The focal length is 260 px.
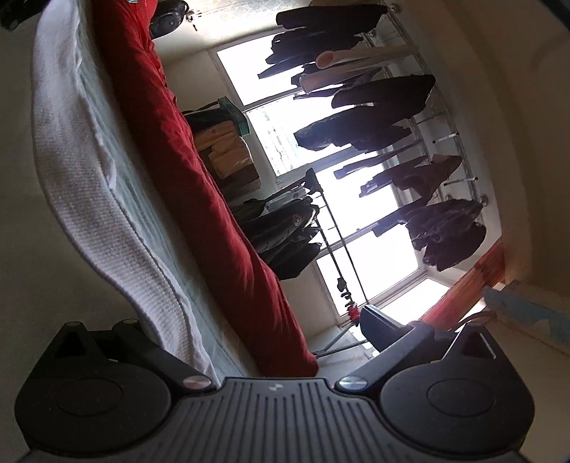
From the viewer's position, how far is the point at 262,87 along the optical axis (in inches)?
87.61

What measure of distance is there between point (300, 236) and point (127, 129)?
1309 mm

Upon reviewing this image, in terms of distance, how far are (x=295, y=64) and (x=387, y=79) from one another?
3.019 feet

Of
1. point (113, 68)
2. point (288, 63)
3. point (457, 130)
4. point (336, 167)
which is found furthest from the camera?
point (336, 167)

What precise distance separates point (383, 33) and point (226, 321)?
2.641m

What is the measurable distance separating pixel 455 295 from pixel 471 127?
123.6cm

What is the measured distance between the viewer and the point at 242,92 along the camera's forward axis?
2.194 meters

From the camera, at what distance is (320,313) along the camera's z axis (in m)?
2.519

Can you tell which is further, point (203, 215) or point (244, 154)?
point (244, 154)

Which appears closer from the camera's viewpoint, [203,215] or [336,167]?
[203,215]

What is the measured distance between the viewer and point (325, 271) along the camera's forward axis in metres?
2.483

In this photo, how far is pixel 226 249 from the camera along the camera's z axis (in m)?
0.593

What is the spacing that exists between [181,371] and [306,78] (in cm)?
197.9

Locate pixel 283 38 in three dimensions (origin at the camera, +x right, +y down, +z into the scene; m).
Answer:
(0.062, -1.656, 1.655)

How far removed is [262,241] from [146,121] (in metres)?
0.964

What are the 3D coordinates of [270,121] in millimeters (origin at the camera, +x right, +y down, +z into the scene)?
(-47, -1151, 2299)

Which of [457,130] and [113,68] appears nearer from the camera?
[113,68]

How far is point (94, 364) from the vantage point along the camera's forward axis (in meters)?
0.055

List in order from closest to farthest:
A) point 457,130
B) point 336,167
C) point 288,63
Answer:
point 457,130 → point 288,63 → point 336,167

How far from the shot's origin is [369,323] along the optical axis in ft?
0.377

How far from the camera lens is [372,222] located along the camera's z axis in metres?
2.549

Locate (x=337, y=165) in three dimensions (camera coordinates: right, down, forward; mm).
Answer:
(578, -746, 2356)

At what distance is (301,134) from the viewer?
2051mm
